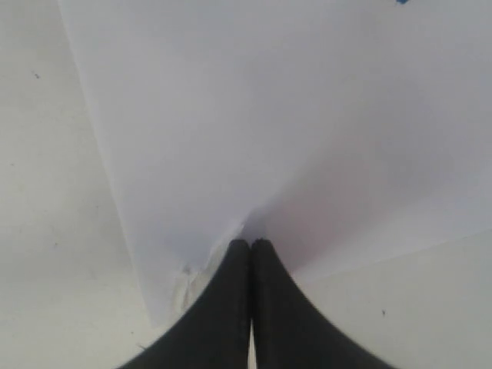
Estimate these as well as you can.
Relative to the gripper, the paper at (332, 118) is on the right.
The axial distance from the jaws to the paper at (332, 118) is 2.1 cm.
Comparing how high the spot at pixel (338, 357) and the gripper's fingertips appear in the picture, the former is lower.
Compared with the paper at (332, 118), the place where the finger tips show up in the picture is lower.
